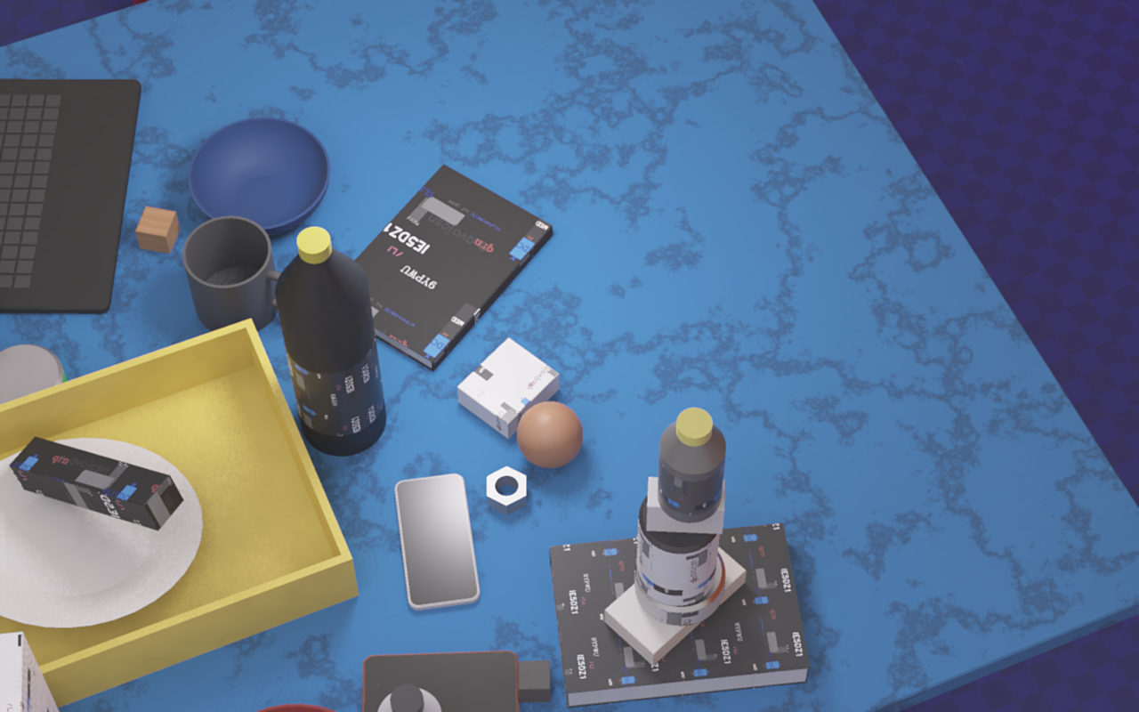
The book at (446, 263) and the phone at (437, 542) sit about 0.3 m from each other.
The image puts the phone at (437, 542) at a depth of 2.3 m.
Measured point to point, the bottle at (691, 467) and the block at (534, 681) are 0.3 m apart.
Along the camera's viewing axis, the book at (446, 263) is 2.5 m out.
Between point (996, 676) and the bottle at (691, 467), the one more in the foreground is the bottle at (691, 467).
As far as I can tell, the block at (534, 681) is 2.2 m from the camera.
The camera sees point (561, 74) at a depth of 2.6 m.
